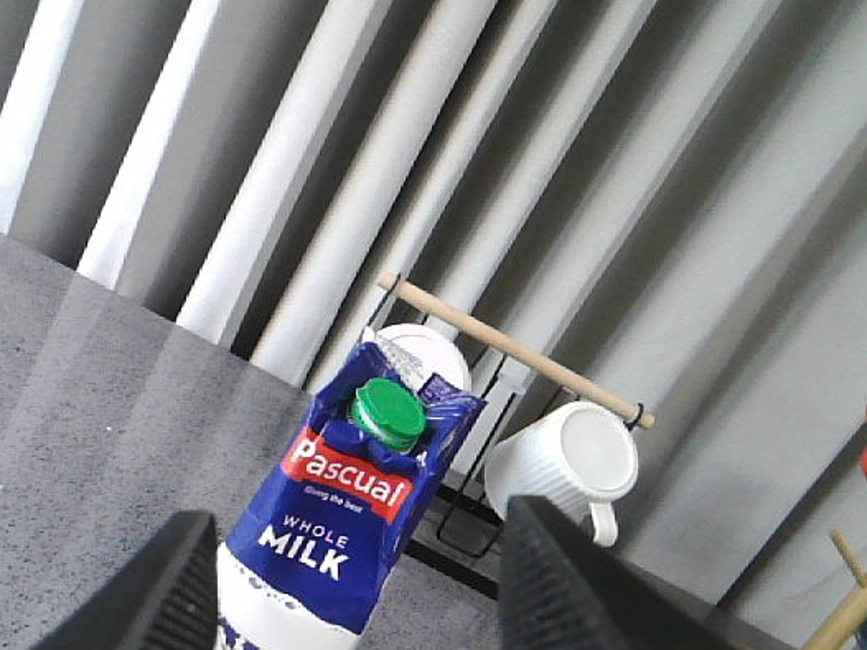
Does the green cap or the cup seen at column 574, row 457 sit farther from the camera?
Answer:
The cup is the farther one.
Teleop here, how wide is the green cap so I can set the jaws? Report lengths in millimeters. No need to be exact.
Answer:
Just about 30mm.
